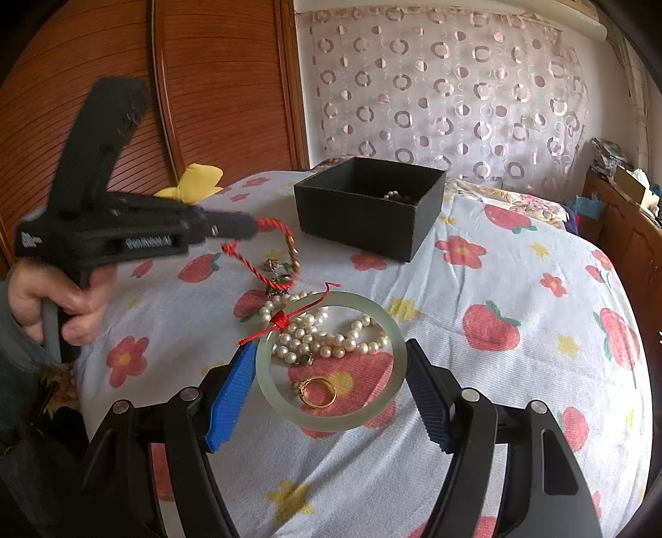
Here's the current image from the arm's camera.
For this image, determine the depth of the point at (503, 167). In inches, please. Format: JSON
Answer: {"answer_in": 58}
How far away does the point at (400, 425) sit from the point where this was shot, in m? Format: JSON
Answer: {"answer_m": 0.12}
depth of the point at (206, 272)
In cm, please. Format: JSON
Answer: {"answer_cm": 24}
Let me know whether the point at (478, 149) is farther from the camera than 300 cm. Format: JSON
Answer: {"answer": false}
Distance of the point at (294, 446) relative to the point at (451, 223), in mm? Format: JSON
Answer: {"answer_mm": 276}
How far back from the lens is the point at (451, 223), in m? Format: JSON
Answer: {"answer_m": 0.27}
